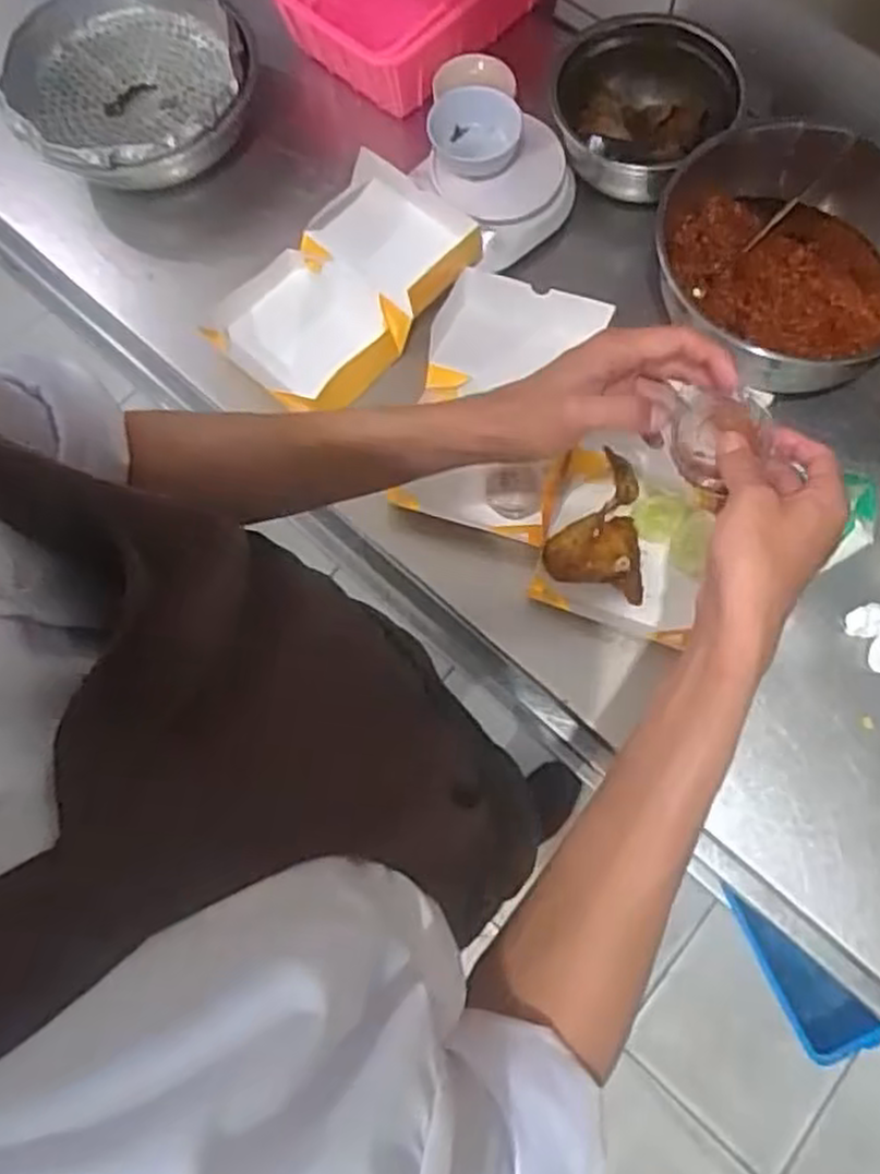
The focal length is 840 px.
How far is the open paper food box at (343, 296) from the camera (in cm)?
84.9
